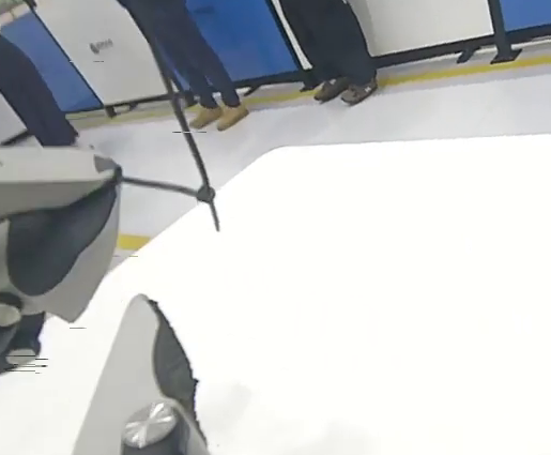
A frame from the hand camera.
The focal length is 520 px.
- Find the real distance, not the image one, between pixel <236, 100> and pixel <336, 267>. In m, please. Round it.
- 3.0m
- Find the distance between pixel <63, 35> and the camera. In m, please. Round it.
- 4.6m
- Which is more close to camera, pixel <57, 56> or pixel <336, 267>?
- pixel <336, 267>
